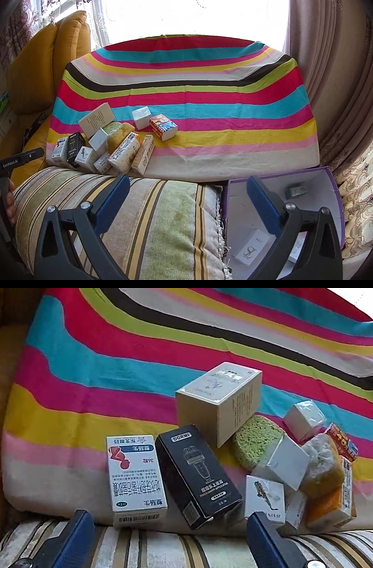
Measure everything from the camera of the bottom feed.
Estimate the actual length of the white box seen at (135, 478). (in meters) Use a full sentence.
In real life, the white box seen at (135, 478) is about 0.070 m long.
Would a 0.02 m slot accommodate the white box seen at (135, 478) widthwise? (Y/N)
N
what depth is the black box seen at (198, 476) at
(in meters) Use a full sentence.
The camera is separated from the black box seen at (198, 476) by 0.201 m.
